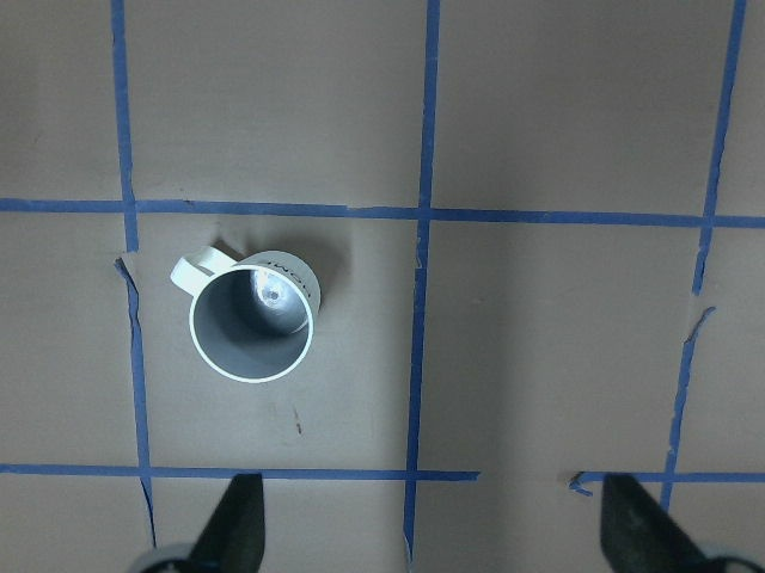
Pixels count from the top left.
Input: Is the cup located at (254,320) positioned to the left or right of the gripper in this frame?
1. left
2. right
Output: 1. left
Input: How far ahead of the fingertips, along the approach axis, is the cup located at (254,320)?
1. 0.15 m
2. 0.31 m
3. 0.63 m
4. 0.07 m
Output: 2. 0.31 m
